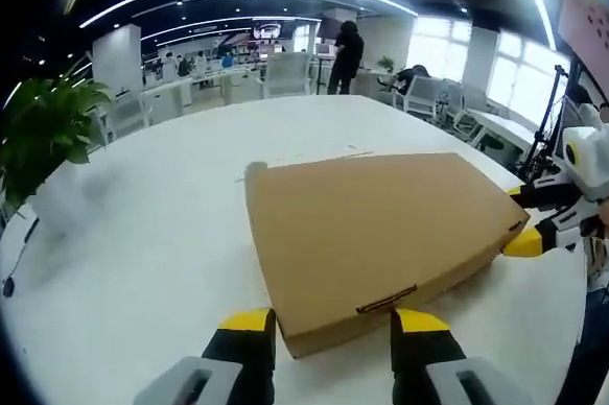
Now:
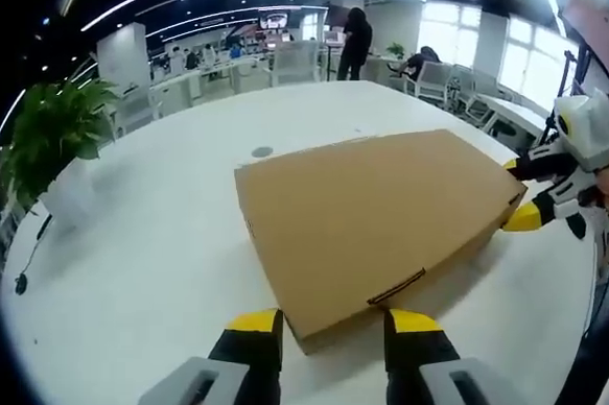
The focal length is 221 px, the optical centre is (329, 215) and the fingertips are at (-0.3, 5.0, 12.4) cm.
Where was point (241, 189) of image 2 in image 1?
[250, 194]
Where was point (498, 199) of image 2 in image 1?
[499, 225]
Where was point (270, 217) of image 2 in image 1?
[273, 224]
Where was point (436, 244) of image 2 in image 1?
[432, 263]
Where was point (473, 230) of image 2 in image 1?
[471, 252]
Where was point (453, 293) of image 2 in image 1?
[451, 312]
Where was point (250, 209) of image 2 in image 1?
[256, 214]
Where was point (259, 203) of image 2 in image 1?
[265, 209]
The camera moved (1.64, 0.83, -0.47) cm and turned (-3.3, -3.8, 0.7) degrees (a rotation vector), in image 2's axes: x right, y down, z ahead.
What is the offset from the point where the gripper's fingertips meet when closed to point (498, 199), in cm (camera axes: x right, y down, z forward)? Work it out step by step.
Match in image 1: (499, 225)
Lens distortion: too large to triangulate
Estimated depth: about 16.8 cm
Right of the camera: about 16.4 cm
Down from the camera: about -1.5 cm
From the fingertips = (right, down, depth) - fingertips = (16.4, -1.5, 16.8) - (-0.3, 5.0, 12.4) = (16.7, -6.5, 4.4) cm
Between the fingers? no
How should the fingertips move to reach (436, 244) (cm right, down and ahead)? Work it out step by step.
Match in image 1: (432, 263)
Lens distortion: too large to triangulate
Estimated depth: about 13.6 cm
Right of the camera: about 7.2 cm
Down from the camera: about 2.0 cm
From the fingertips = (right, down, depth) - fingertips = (7.2, 2.0, 13.6) - (-0.3, 5.0, 12.4) = (7.5, -3.0, 1.2) cm
Between the fingers? no
